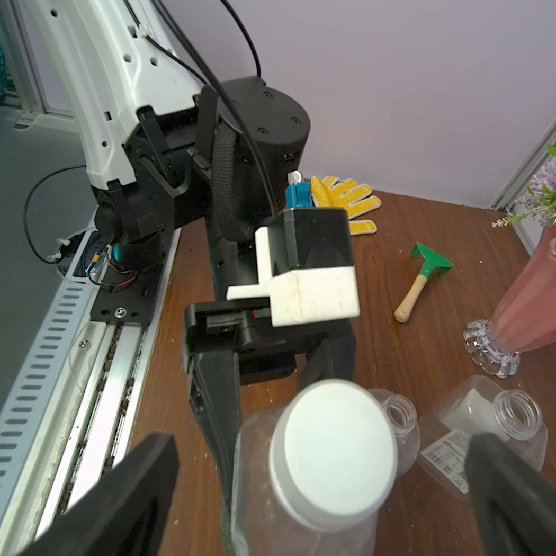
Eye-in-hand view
forward gap from fingertips along the gripper's pointing direction to the white label at <446, 454> - 7.7 inches
the slim bottle at <315, 449> observed depth - 4.1 inches
left/right shift for the white label at <446, 454> - right 5.9 inches
